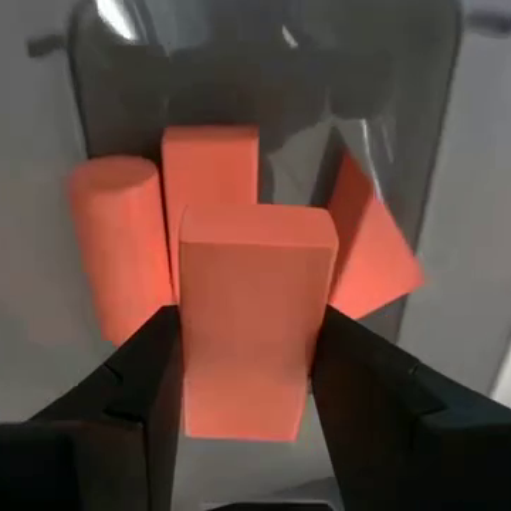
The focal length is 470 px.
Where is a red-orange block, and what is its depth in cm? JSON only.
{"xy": [115, 182], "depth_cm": 13.9}
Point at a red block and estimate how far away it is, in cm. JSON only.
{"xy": [257, 247], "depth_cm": 8.5}
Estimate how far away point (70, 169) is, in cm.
17.1
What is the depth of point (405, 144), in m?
0.161
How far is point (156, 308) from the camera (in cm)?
15.8
